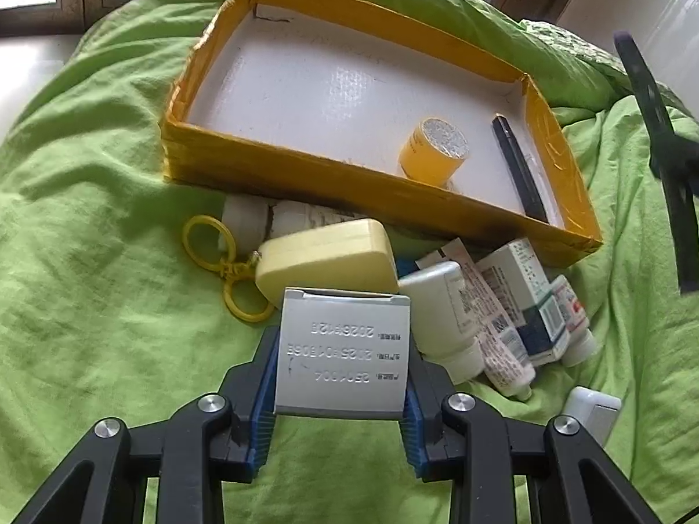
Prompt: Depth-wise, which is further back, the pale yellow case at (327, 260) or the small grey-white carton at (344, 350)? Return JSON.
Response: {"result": "pale yellow case"}

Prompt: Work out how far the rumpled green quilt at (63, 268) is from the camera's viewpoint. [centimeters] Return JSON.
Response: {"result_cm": 12.8}

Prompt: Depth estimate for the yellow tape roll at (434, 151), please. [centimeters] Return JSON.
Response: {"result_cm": 21.3}

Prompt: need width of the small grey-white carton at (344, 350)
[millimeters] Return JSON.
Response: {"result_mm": 32}

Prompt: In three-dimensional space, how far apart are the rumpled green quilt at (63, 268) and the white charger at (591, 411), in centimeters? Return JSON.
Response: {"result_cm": 30.3}

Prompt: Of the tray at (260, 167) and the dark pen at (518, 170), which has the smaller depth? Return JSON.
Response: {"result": "tray"}

